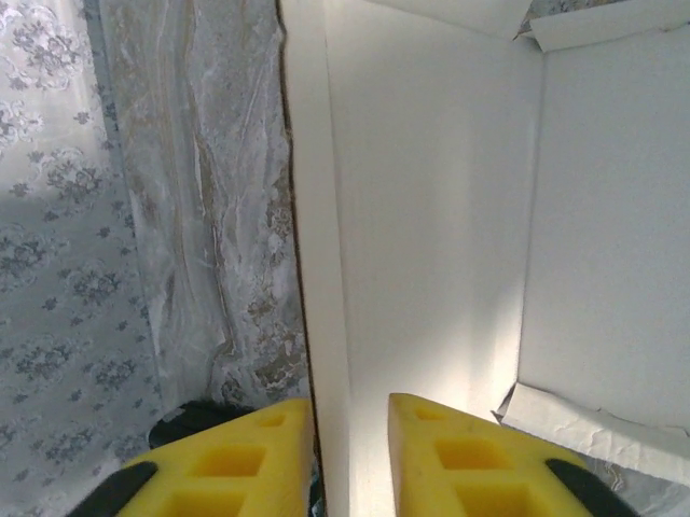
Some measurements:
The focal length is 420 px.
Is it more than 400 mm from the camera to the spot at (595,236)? no
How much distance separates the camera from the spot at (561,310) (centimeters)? 22.7
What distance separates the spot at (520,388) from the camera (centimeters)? 24.8
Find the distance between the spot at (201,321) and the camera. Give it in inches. 16.6
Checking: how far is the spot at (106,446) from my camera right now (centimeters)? 51.0
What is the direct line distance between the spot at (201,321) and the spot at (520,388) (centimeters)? 30.3
